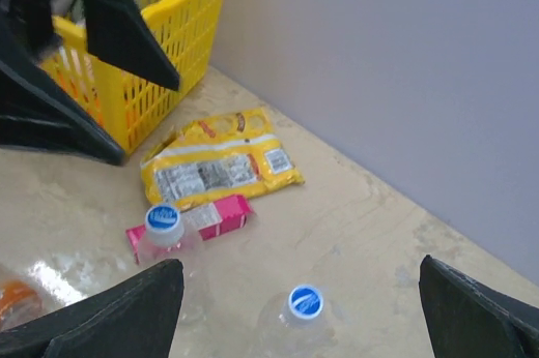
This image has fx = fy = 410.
1. Say the depth of the pink packet.
A. 566 mm B. 264 mm
A.
2. Tell me the gap between the fingertips and the white cap @ (165, 227).
A. 120 mm B. 227 mm
B.
3. need to line the fingers up with the pink packet, which way, left or right?
A. left B. right
A.
